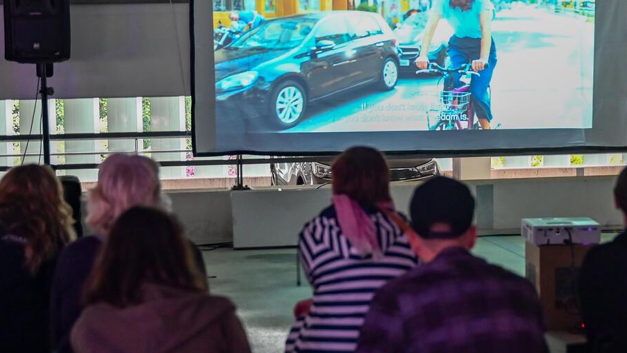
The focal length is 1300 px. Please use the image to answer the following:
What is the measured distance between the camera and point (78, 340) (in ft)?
8.49

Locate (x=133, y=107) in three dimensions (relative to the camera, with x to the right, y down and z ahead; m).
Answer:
(-1.68, -0.65, 12.43)

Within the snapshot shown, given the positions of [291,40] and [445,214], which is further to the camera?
[291,40]

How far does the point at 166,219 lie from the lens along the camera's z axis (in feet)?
8.91

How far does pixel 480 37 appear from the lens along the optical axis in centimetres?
877

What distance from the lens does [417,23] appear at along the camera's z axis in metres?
8.71

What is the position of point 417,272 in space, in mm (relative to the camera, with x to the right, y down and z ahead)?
(209, 192, 2610)

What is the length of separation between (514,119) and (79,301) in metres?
5.85

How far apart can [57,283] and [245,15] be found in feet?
17.6

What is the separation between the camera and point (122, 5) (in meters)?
9.41

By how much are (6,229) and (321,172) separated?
19.2 ft

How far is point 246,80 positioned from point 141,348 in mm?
6276

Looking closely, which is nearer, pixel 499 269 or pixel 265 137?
pixel 499 269

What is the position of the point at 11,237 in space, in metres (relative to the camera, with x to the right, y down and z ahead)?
(-0.87, 0.18, 3.86)

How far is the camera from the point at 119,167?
3.63 meters

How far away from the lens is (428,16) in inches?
344

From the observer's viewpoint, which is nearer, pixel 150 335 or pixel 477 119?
pixel 150 335

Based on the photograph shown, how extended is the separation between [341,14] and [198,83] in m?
1.05

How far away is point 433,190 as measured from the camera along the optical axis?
8.92ft

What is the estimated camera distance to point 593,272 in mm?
3119

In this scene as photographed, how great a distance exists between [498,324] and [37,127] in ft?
28.2
